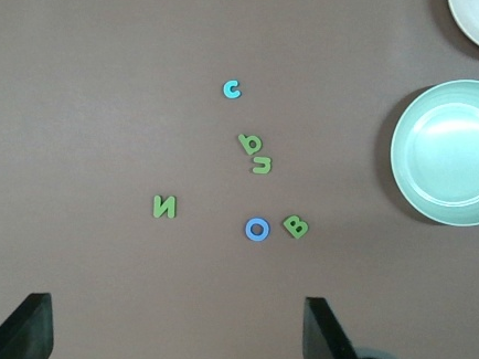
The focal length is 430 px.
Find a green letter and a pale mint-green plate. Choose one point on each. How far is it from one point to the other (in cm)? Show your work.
Green letter: at (161, 207), depth ≈ 61.9 cm
Pale mint-green plate: at (465, 148), depth ≈ 59.6 cm
Difference across the image ≈ 43.6 cm
Depth difference = 61.9 − 59.6 = 2.3 cm
Distance = √(difference across the image² + depth difference²) = √(43.6² + 2.3²) = 43.7 cm
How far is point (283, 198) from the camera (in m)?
0.61
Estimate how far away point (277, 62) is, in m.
0.61
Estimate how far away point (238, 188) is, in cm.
61.4
